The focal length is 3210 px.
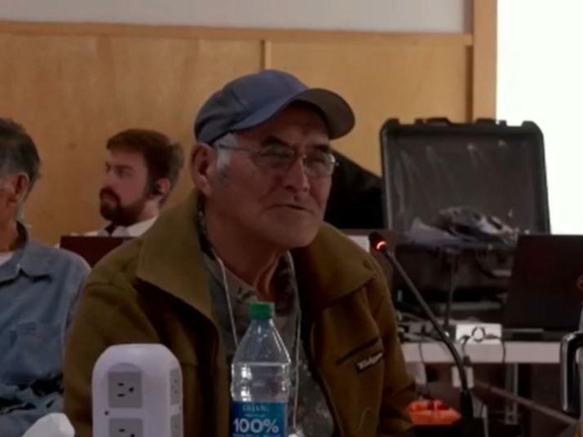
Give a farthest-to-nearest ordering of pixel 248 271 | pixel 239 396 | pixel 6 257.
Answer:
pixel 6 257
pixel 248 271
pixel 239 396

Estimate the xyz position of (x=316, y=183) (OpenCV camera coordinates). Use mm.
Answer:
(38, -53, 4829)

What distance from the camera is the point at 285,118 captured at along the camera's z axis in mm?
4756

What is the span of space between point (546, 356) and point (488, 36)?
6253 mm

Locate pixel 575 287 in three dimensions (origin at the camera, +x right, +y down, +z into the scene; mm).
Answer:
(663, 161, 7502)

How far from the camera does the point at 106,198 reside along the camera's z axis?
10.8 meters

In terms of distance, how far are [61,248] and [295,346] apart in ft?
7.50

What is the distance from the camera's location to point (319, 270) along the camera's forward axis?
4.91m

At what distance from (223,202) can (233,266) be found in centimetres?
10

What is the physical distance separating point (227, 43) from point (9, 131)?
6.75 m

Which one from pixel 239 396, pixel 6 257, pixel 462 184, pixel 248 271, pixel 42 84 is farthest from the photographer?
pixel 42 84

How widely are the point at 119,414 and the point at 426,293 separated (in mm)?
5077

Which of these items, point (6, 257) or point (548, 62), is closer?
point (6, 257)

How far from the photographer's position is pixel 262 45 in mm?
13437

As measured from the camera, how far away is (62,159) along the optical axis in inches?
518

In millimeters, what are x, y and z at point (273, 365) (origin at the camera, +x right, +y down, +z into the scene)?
(-23, 187, 4082)

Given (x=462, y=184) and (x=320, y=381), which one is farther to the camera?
(x=462, y=184)

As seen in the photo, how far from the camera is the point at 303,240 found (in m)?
4.76

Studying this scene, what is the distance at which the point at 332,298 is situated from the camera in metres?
4.88

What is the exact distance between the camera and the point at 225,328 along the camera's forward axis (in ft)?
15.5

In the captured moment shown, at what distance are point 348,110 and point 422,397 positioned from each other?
2.83 metres

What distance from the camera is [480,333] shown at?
787 centimetres

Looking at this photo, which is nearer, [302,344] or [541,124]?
[302,344]
